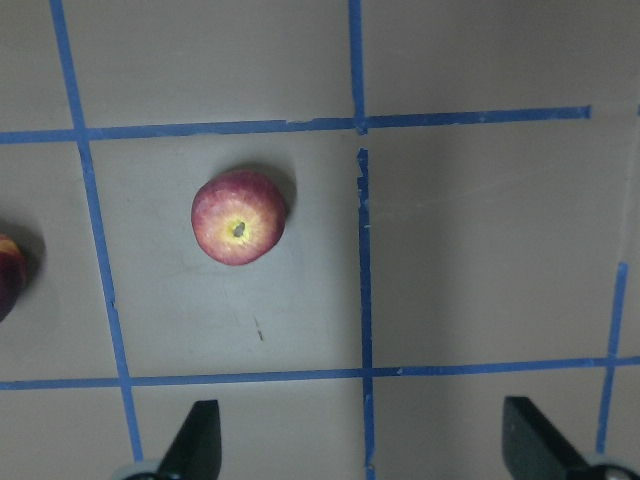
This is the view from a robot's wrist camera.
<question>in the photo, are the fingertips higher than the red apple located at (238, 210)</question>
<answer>no</answer>
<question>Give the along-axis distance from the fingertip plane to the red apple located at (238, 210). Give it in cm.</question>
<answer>19.6</answer>
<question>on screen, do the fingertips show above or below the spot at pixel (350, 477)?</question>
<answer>above</answer>
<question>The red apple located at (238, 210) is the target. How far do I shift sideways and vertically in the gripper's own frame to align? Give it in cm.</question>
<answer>7.7 left and 5.9 up</answer>
